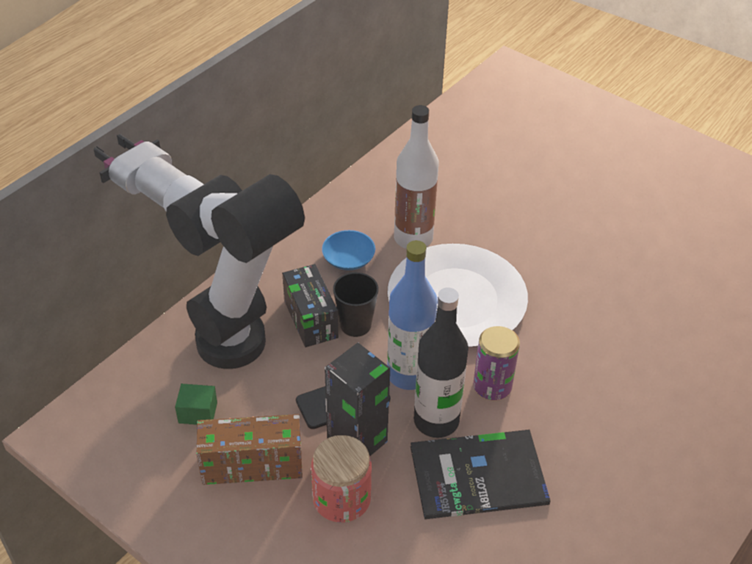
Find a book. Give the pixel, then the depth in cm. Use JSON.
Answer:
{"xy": [478, 474], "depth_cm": 164.3}

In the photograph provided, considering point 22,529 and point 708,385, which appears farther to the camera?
point 22,529

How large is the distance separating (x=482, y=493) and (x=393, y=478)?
0.140 metres

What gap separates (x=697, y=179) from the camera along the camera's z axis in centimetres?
215.0

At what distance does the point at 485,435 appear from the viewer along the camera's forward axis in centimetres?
169.4

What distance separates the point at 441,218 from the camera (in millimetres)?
2060

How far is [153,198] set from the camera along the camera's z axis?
1.686 m

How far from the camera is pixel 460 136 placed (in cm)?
223.4

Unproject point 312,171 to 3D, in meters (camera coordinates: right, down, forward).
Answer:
(-0.144, -0.251, 2.385)

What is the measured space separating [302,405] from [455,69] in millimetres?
2432

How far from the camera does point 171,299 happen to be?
2.181m

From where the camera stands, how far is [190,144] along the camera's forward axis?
1.990 m

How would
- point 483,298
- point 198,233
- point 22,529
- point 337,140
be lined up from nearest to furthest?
point 198,233 < point 483,298 < point 22,529 < point 337,140

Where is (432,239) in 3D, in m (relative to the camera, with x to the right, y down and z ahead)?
(0.108, -0.081, 2.011)

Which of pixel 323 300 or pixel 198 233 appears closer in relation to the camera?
pixel 198 233

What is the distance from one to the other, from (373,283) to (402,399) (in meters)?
0.207

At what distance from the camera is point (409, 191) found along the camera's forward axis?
189.3cm

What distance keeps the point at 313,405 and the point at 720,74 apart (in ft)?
9.057

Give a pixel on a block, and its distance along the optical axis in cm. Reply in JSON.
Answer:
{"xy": [195, 403], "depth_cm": 168.6}
